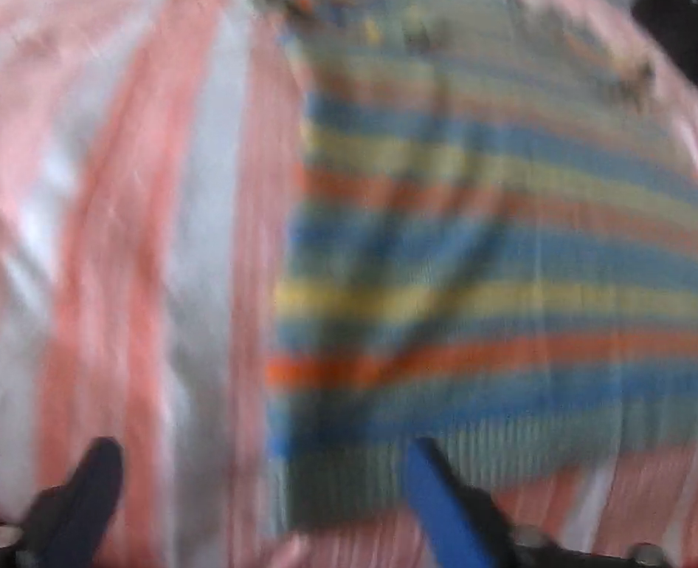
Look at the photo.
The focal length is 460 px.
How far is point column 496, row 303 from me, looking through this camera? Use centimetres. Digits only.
19.4

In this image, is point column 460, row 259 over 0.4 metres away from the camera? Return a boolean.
False

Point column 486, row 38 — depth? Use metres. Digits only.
0.345

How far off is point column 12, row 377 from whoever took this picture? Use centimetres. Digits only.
13.7

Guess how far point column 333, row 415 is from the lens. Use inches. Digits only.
6.4

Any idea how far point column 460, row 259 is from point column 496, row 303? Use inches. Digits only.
1.0

